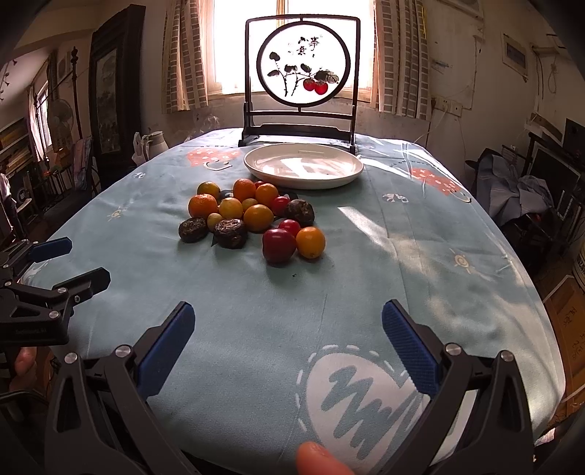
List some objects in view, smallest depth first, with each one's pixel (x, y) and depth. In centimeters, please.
1. blue patterned tablecloth: [275, 360]; 15.8 cm
2. orange citrus fruit: [310, 242]; 25.2 cm
3. dark brown dried mushroom: [232, 233]; 27.0 cm
4. dark brown dried mushroom: [192, 230]; 28.1 cm
5. orange citrus fruit: [257, 217]; 29.4 cm
6. orange citrus fruit: [213, 219]; 29.9 cm
7. orange citrus fruit: [202, 205]; 30.8 cm
8. orange citrus fruit: [229, 208]; 30.8 cm
9. dark brown dried mushroom: [301, 211]; 30.9 cm
10. orange citrus fruit: [265, 193]; 34.4 cm
11. orange citrus fruit: [243, 189]; 34.7 cm
12. orange citrus fruit: [211, 188]; 36.0 cm
13. white oval plate: [302, 166]; 49.6 cm
14. white pitcher: [146, 147]; 98.2 cm

